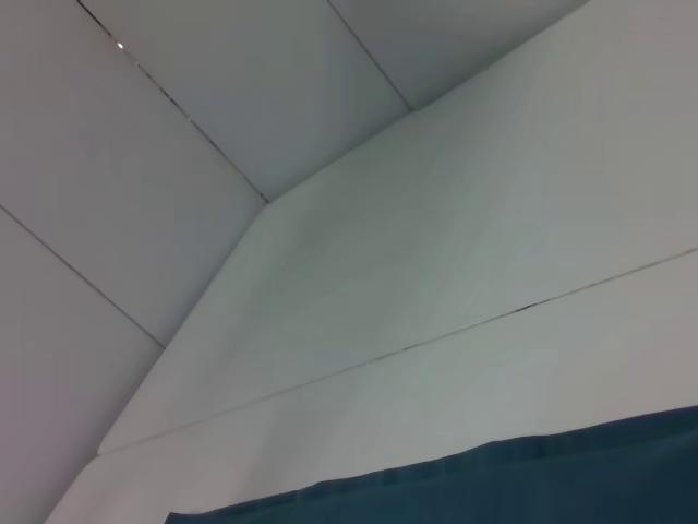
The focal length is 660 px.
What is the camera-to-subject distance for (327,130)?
117.0 cm

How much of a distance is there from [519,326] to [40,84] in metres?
0.938

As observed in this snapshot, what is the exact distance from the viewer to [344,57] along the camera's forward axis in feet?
3.497

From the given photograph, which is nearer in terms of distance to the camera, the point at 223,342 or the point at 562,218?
the point at 562,218

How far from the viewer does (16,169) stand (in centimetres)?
101.1

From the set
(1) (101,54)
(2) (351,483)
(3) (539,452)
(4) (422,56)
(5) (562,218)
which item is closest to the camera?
(3) (539,452)

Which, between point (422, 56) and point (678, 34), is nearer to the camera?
point (678, 34)

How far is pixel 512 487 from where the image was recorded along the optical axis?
0.356m

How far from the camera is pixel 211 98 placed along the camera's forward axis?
47.88 inches

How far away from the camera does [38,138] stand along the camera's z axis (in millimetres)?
1052

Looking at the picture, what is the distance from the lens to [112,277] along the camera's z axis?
1069 millimetres

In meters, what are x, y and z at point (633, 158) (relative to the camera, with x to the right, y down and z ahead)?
(0.219, -0.084, 0.526)

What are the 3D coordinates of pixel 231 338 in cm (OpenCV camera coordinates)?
(-16.5, 9.9, 88.5)

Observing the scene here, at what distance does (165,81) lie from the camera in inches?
48.27

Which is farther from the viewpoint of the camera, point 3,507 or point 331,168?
point 331,168

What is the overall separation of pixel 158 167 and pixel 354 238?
0.519m

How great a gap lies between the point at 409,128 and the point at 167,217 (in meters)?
0.461

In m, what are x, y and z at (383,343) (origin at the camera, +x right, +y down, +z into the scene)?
(0.025, 0.069, 0.583)

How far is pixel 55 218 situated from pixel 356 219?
0.487 m

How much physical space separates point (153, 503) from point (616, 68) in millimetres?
640

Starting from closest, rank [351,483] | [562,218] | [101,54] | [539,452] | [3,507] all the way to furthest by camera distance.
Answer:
[539,452], [351,483], [562,218], [3,507], [101,54]

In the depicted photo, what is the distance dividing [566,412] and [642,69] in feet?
1.304

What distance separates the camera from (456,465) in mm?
401
